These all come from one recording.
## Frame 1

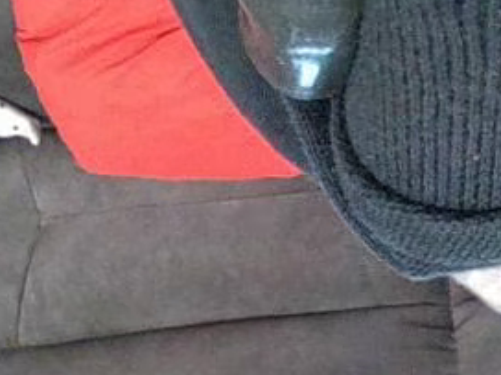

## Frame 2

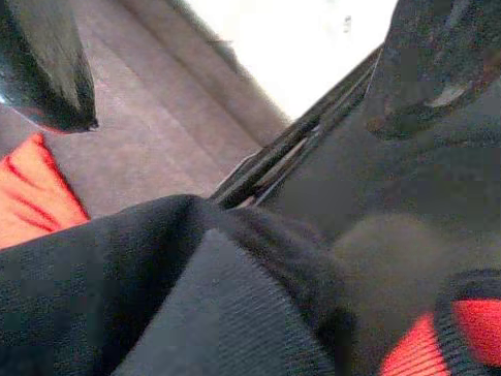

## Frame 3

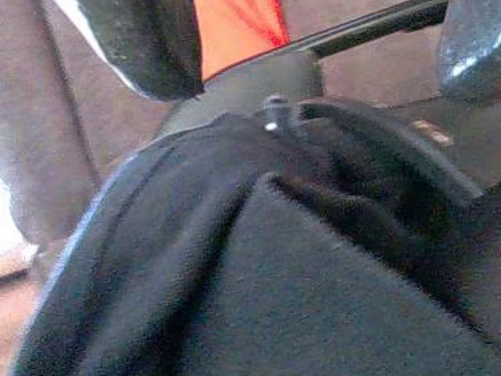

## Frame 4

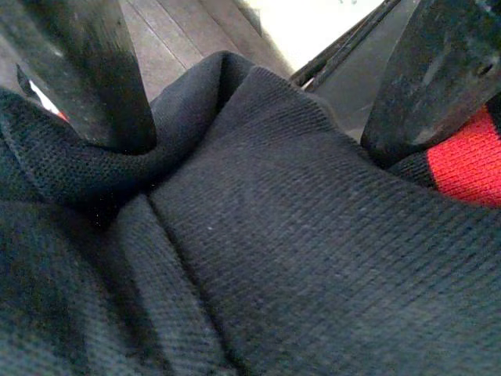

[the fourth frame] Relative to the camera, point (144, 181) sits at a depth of 0.079 m.
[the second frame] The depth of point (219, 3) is 0.874 m.
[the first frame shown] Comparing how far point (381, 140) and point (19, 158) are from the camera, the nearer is point (381, 140).
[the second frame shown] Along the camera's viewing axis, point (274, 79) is 0.875 m out.
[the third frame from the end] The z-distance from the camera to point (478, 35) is 0.067 m.
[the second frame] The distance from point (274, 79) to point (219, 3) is 0.207 m.
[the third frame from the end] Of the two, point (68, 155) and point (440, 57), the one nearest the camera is point (440, 57).
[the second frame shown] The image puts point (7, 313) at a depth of 0.068 m.
